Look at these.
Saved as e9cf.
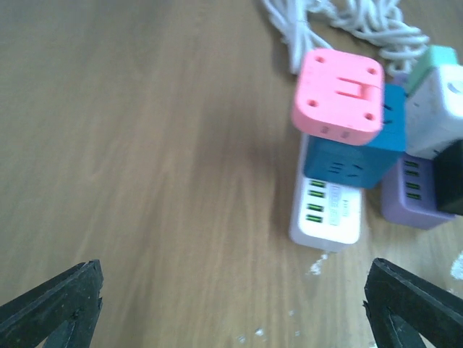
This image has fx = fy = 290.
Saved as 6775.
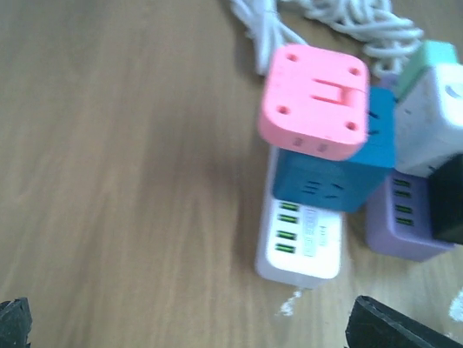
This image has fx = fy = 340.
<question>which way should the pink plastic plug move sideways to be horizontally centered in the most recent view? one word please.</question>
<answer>left</answer>
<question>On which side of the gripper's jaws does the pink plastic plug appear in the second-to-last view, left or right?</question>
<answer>right</answer>
